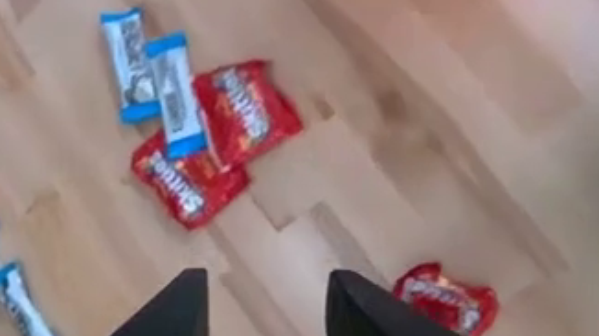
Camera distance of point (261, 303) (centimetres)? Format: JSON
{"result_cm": 44.2}
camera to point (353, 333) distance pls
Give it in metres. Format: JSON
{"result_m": 0.089}
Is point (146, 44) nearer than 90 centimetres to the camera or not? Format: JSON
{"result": true}
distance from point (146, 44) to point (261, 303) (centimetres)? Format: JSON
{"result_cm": 22.1}
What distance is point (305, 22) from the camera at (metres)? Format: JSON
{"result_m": 0.457}
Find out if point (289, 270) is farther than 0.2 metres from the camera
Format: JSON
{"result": true}
